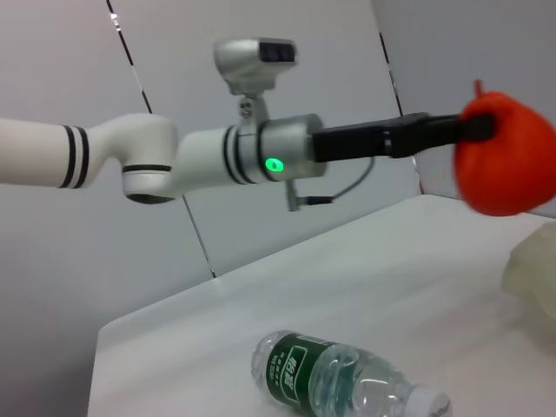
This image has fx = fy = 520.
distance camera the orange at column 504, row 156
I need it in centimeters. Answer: 39.1 centimeters
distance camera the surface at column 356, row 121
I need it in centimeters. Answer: 90.6 centimeters
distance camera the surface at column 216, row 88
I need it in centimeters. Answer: 84.0 centimeters
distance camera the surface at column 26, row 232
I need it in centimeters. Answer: 80.1 centimeters
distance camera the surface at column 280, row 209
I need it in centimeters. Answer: 90.1 centimeters
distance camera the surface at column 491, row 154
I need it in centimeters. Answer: 39.8 centimeters
